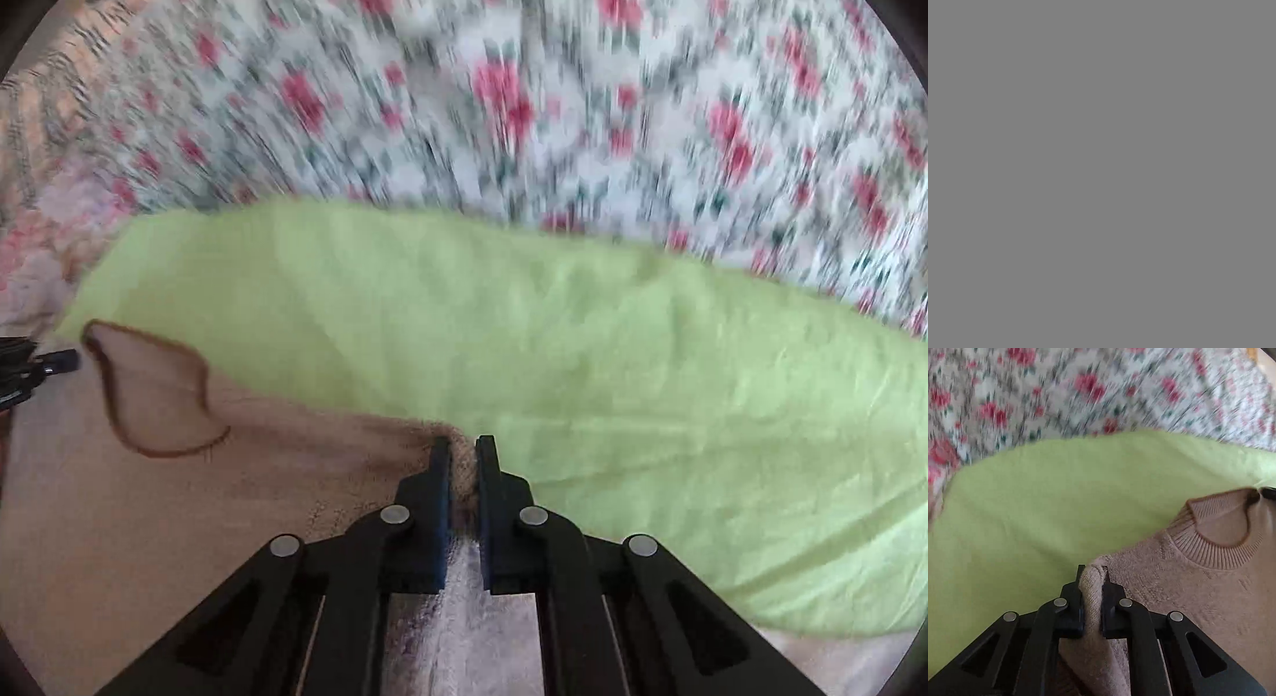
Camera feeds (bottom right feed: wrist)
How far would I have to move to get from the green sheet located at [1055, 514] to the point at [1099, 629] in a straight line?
124mm

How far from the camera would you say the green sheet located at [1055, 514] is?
169mm

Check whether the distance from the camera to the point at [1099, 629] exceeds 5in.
No

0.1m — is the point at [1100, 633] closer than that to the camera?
Yes

